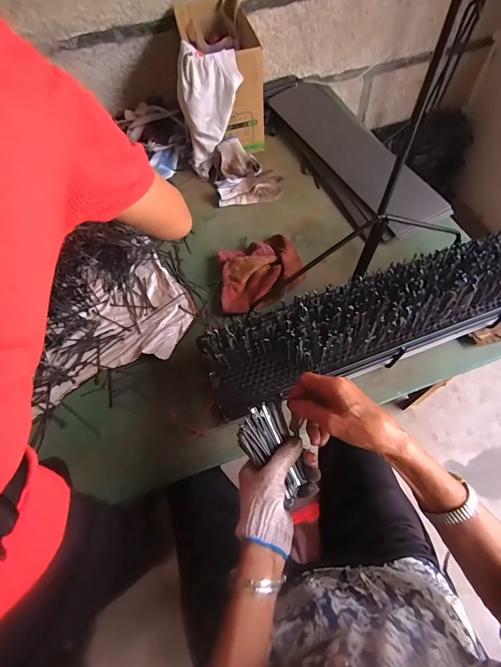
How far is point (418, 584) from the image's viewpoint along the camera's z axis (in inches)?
17.36

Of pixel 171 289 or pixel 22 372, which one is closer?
pixel 22 372

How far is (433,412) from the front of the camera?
1144 millimetres

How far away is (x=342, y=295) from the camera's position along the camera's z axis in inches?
21.15

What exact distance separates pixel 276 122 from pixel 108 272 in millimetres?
648

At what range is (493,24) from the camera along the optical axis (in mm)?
1237

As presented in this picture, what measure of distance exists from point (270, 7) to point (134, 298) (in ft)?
2.972

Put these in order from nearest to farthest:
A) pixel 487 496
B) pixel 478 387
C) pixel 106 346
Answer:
1. pixel 106 346
2. pixel 487 496
3. pixel 478 387

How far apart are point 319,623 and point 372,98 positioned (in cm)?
152.6

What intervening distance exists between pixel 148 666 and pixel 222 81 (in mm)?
1497

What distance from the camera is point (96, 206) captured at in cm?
37.3

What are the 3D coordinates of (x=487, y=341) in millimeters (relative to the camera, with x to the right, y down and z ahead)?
(440, 14, 618)

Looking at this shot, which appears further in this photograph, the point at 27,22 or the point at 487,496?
the point at 487,496

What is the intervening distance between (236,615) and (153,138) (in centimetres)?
106.5

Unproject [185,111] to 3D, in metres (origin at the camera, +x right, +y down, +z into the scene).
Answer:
(-0.153, -0.527, 0.790)

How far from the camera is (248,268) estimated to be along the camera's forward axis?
0.685 m

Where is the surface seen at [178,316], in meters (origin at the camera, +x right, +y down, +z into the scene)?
(-0.145, -0.034, 0.677)

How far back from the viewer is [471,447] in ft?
3.568

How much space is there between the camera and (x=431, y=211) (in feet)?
2.471

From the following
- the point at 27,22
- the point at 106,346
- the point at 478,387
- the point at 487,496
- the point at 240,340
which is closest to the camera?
the point at 240,340

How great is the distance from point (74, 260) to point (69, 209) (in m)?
0.416

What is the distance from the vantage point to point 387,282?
1.772 ft

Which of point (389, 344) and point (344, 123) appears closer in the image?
point (389, 344)
